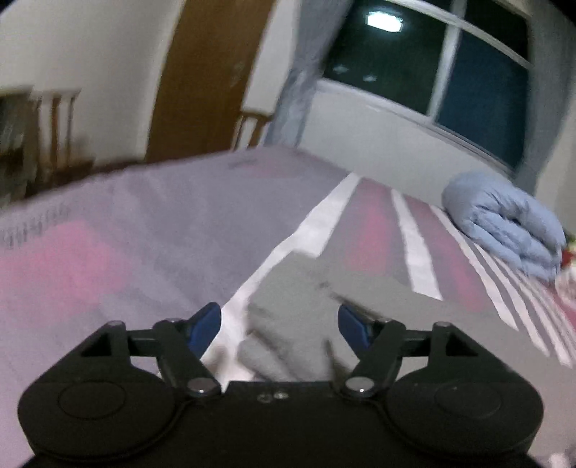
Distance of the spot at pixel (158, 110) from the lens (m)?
1.84
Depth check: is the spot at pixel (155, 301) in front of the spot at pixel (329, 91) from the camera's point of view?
Yep
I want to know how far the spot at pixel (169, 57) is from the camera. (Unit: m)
1.64
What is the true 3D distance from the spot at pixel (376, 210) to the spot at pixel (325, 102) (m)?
1.22
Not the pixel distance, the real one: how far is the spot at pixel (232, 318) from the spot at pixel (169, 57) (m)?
2.32
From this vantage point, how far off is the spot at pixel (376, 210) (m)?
0.69
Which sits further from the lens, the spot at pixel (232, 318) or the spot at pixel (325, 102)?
spot at pixel (325, 102)
